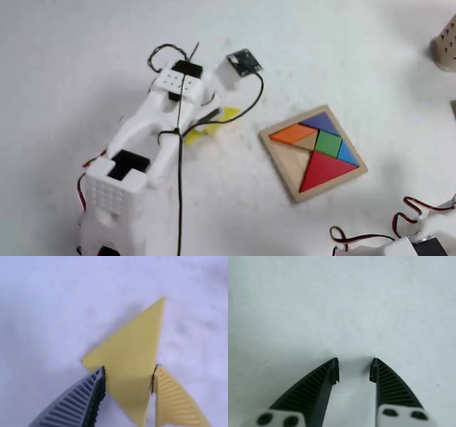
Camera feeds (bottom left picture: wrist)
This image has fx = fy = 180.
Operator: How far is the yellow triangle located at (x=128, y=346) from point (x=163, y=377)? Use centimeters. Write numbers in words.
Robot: Three centimetres
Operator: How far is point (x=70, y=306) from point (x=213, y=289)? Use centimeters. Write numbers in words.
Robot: Eight centimetres
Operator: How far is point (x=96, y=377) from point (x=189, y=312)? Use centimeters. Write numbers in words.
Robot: Seven centimetres
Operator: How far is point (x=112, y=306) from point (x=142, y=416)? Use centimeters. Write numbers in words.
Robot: Eight centimetres
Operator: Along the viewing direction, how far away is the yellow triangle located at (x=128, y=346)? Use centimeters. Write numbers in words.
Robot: Eleven centimetres
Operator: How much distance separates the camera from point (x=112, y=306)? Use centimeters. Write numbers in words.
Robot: Eleven centimetres
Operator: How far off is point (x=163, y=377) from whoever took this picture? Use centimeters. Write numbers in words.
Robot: Eleven centimetres
